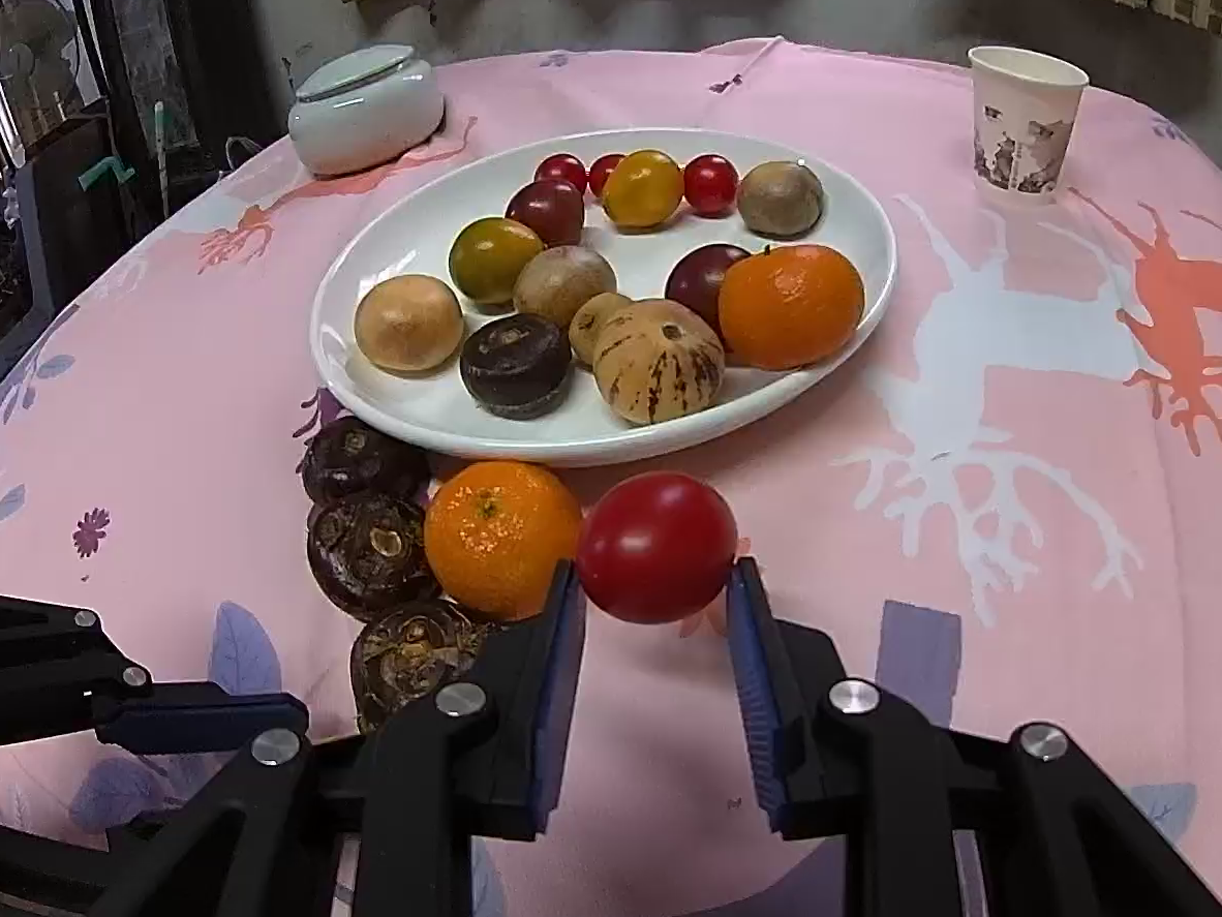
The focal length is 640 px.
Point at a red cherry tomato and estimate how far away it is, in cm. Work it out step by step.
Position in the image: (655, 547)
Endpoints: (581, 534), (734, 563)
Size in pixels = sqrt((734 - 581)^2 + (563 - 534)^2) = 156 px
Real size ≈ 2.9 cm
Depth = focal length * real size / size in pixels = 640 * 2.9 / 156 = 11.9 cm
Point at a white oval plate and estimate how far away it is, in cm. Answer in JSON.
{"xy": [860, 230], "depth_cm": 26.6}
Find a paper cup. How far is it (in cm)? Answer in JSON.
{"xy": [1026, 126], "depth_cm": 27.7}
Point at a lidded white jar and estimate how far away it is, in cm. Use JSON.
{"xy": [364, 105], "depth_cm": 41.8}
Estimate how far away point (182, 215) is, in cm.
43.7
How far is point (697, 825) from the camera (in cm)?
13.3
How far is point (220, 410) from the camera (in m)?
0.261
